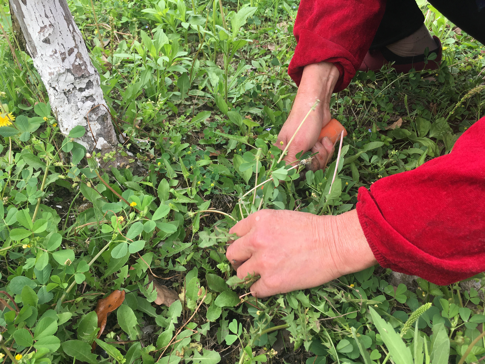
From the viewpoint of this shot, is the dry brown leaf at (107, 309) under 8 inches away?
No.
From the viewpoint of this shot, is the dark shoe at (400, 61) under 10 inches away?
No.
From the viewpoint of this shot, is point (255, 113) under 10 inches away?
No.
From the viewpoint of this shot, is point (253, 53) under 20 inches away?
No.
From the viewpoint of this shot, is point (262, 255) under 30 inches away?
Yes.
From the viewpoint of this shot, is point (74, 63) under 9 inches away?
No.
